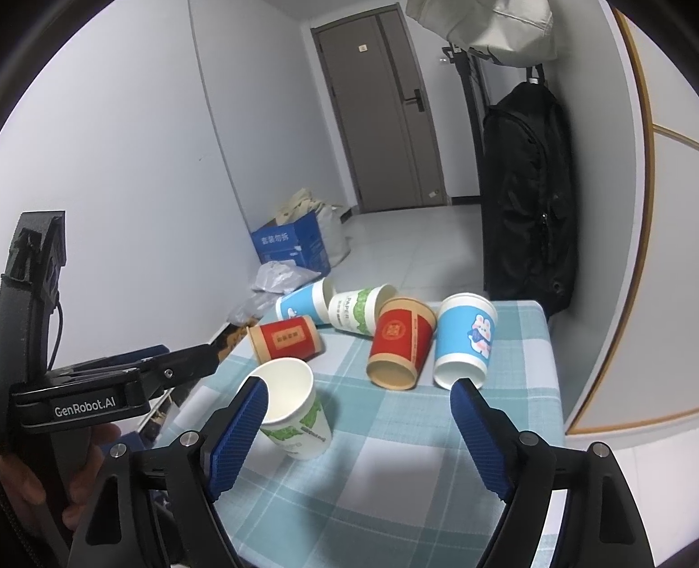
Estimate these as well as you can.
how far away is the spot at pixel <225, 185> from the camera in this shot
51.1in
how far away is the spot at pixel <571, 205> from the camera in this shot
13.2in
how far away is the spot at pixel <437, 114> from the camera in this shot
79.8in
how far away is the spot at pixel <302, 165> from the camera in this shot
78.3in
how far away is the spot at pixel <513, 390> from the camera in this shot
9.1in
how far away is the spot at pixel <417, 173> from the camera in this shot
94.3in
